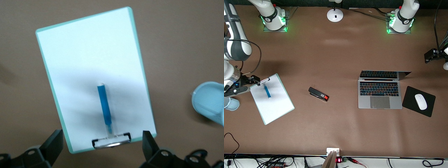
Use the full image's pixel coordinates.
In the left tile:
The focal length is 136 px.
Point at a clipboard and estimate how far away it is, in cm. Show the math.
Pixel: (94, 52)
Edges: (83, 18), (111, 146)
Span in pixels = sqrt((111 - 83)**2 + (146 - 18)**2) = 131 px
True span ~ 30.6 cm
Depth = focal length * true span / span in pixels = 136 * 30.6 / 131 = 31.8 cm
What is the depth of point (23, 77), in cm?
32.0
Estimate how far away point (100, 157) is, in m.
0.341
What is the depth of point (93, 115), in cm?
32.7
